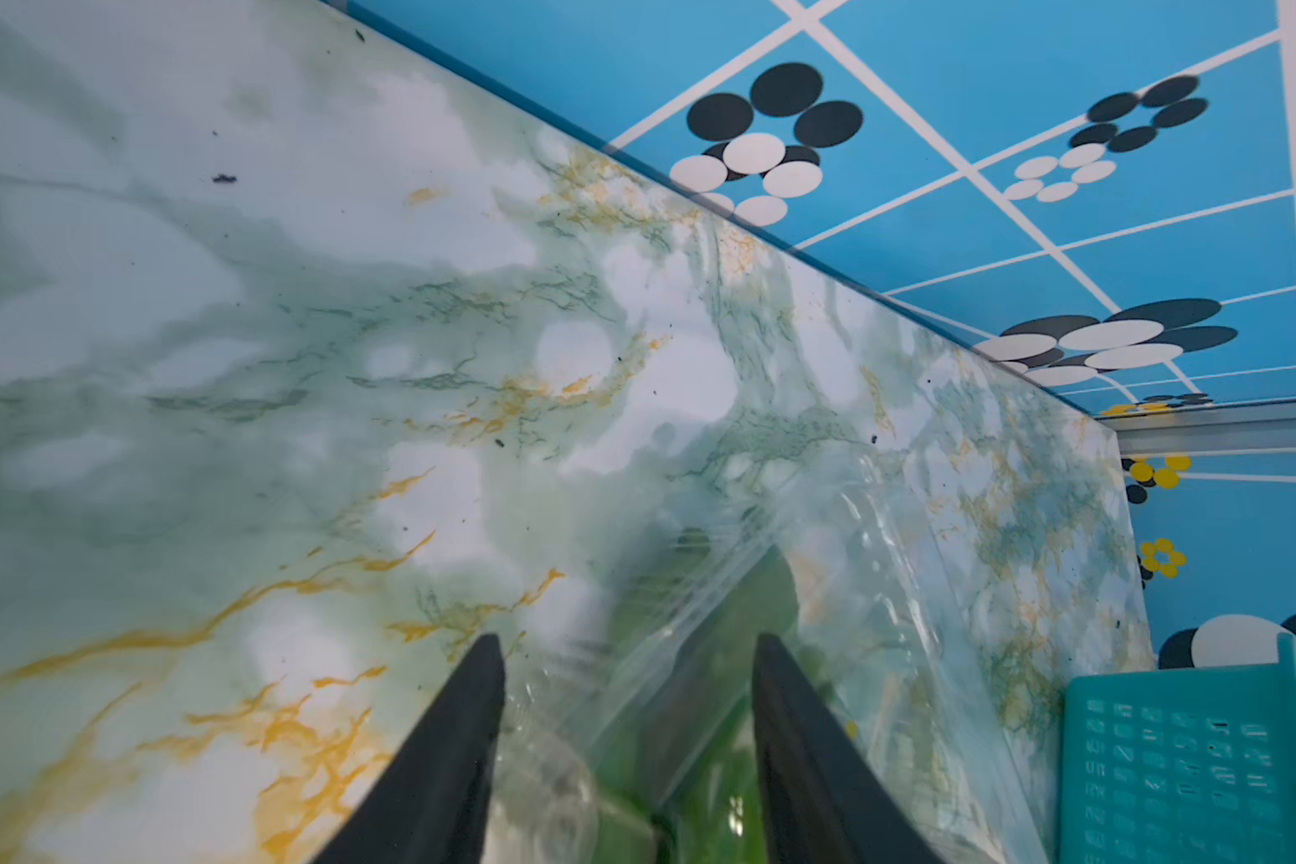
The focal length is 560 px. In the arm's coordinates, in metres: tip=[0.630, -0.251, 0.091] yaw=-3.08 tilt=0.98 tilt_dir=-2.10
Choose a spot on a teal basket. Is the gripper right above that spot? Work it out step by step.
Teal basket: at (1212, 780)
Where the gripper would land: (455, 621)
Gap right in the image: about 0.363 m
Gap up in the image: about -0.094 m
Image right, in the arm's axes = (cos(yaw), sin(yaw)) = (cos(-3.08), sin(-3.08)) = (-0.998, -0.062)
Image up, in the arm's axes = (-sin(yaw), cos(yaw)) = (0.062, -0.998)
Move = gap right * image right + gap up * image up = 0.363 * (-0.998, -0.062) + (-0.094) * (0.062, -0.998) = (-0.368, 0.071) m
New position = tip + move = (0.630, -0.251) + (-0.368, 0.071) = (0.262, -0.180) m
Distance to move = sqrt((-0.368)^2 + 0.071^2) = 0.375 m
Lined up (within 0.02 m)? 0.375 >= 0.02, so no
